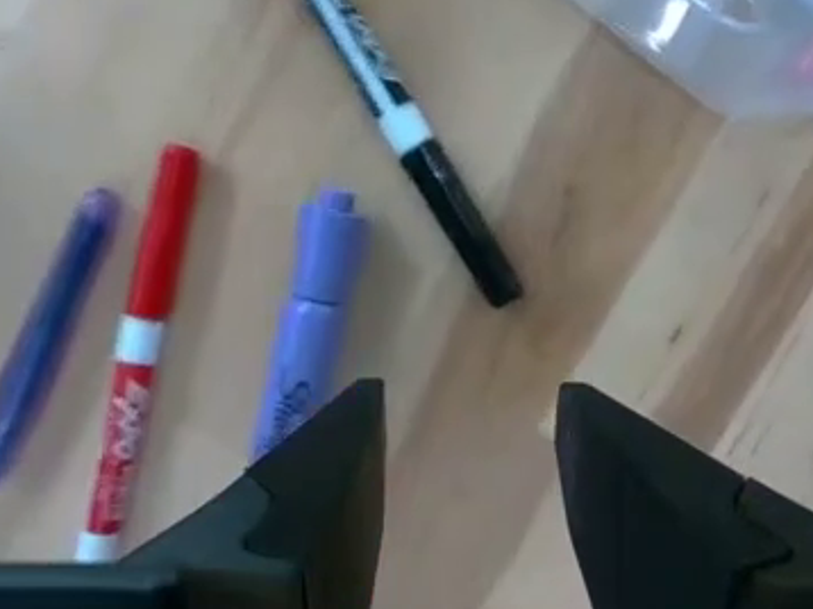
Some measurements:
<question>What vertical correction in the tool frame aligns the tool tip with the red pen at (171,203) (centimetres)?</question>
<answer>Up: 1.2 cm.</answer>
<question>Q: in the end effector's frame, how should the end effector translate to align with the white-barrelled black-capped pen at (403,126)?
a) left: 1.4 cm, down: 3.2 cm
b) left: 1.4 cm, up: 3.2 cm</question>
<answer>b)</answer>
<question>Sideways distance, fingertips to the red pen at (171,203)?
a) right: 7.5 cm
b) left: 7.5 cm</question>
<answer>b)</answer>
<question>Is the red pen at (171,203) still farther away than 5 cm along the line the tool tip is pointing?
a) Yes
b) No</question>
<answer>a)</answer>
